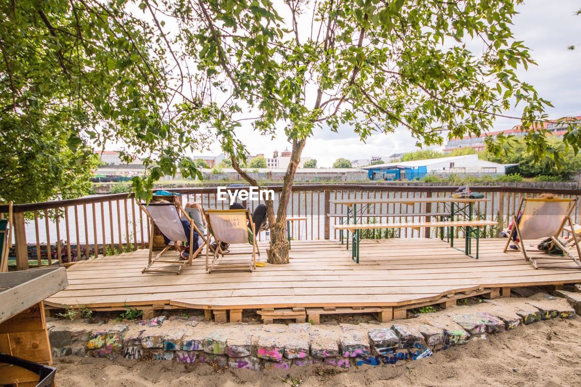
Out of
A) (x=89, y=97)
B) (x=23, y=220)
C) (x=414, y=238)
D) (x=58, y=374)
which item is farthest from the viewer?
(x=414, y=238)

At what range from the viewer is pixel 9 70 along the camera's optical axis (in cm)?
248

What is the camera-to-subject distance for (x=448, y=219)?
18.9 feet

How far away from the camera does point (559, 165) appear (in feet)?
5.41

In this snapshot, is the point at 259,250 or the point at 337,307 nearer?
the point at 337,307

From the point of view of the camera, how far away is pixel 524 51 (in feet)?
6.21

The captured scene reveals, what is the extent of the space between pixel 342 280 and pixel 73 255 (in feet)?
21.6

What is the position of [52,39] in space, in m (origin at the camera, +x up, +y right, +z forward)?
(1.45, -2.24, 2.61)

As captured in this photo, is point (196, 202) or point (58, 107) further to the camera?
point (58, 107)

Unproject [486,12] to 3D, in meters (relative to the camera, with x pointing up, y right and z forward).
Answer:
(1.24, 1.35, 1.90)

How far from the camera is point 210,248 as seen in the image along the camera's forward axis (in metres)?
3.94

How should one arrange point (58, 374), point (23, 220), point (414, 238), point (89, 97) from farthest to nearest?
point (414, 238), point (23, 220), point (89, 97), point (58, 374)

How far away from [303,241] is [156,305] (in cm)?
286

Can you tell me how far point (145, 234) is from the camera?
27.7ft

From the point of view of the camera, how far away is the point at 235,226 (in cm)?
347

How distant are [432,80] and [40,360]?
3541 mm

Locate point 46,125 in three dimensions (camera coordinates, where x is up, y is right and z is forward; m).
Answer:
(1.09, -3.93, 4.47)

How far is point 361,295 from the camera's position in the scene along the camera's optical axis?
8.86ft

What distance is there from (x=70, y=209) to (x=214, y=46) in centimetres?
1242

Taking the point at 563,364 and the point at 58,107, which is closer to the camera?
the point at 563,364

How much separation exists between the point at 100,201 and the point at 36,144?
3.41 feet

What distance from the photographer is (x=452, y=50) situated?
2561mm

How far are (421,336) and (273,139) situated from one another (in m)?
2.95
